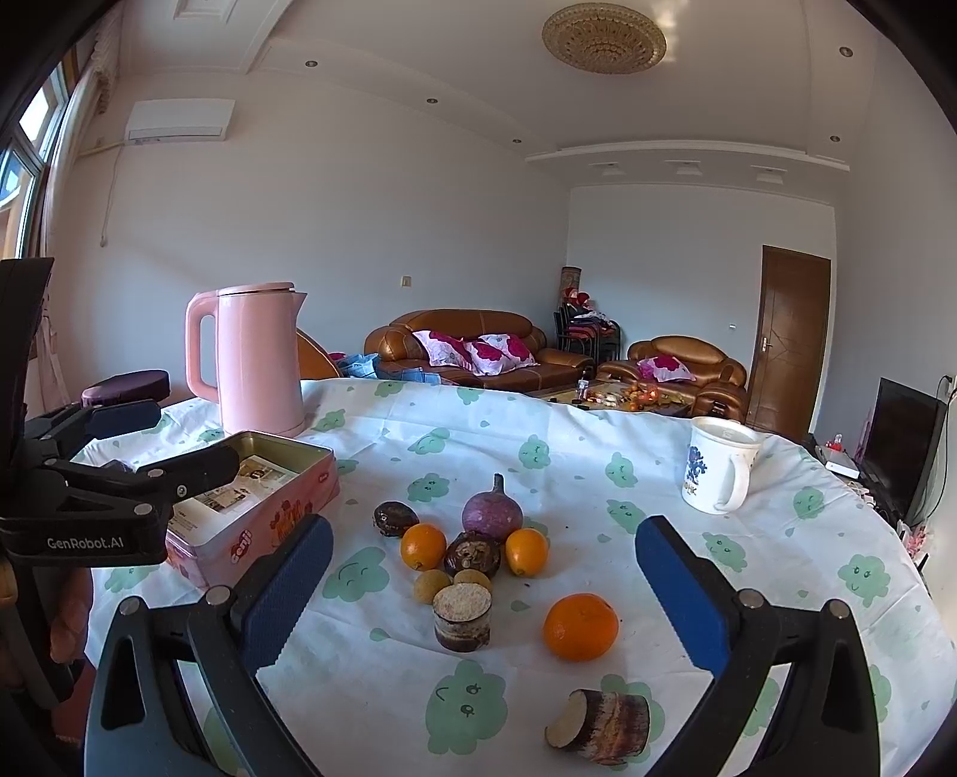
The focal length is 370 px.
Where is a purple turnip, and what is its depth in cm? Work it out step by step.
Position in the image: (493, 513)
Edge pixels: (475, 493), (511, 532)
Apparent size = √((511 - 475)² + (532 - 493)²) = 53 px
Actual size ≈ 4.4 cm
Depth = focal length × actual size / apparent size = 370 × 4.4 / 53 = 30.7 cm
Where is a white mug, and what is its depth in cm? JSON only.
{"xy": [722, 449], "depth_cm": 33.9}
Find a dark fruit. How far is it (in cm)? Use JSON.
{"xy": [393, 519], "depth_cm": 29.9}
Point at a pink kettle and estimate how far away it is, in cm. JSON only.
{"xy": [257, 392], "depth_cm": 44.8}
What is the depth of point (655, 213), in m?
3.659
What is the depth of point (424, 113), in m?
2.542
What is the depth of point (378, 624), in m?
0.208
